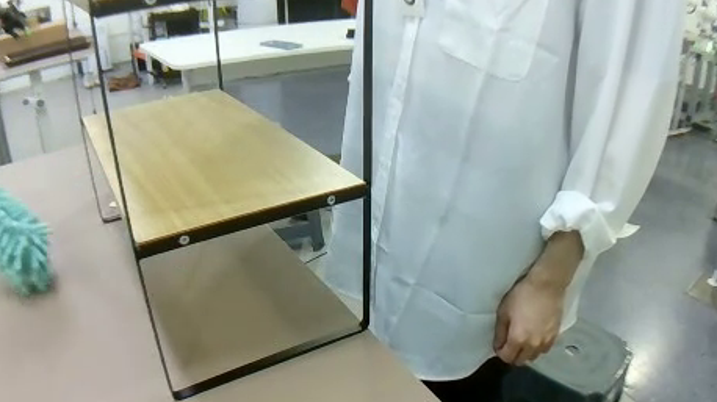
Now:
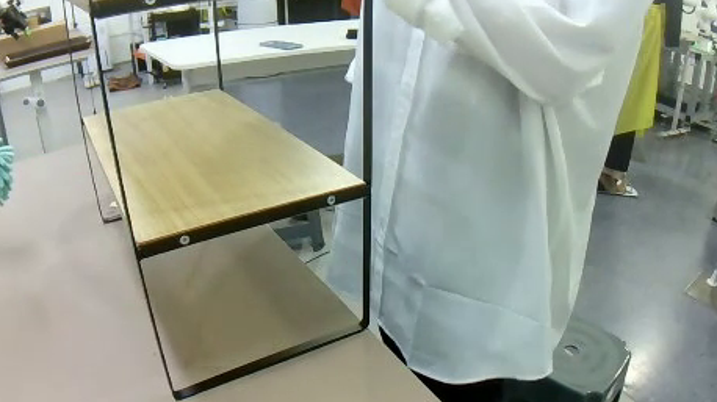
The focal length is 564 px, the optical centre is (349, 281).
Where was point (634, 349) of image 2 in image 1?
[635, 349]
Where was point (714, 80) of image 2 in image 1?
[715, 80]
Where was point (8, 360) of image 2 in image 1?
[8, 360]
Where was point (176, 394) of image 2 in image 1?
[175, 395]
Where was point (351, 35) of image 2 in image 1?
[350, 34]
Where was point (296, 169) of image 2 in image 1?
[296, 169]
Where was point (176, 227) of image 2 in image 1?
[175, 227]
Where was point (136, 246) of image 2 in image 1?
[136, 246]
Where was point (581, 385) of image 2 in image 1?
[582, 385]
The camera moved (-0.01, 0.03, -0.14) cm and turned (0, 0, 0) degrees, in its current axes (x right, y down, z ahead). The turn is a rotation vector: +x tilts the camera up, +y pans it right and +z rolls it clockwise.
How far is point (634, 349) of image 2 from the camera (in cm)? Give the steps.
In image 1: (635, 349)
Lens distortion: too large to triangulate
Estimated depth ~ 175.1 cm
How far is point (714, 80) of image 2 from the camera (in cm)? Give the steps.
In image 1: (715, 80)
Lens distortion: too large to triangulate
Estimated depth ~ 363.0 cm
